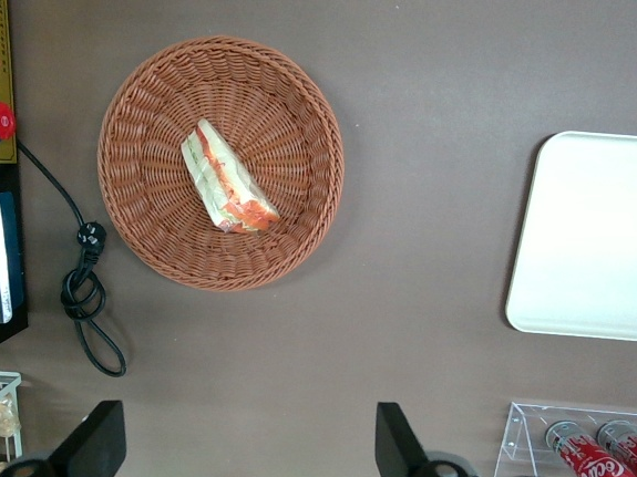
Compared with the fingertips, the sandwich sits off to the side by 5.0 centimetres left.
In the gripper's camera frame, the direction toward the sandwich is up.
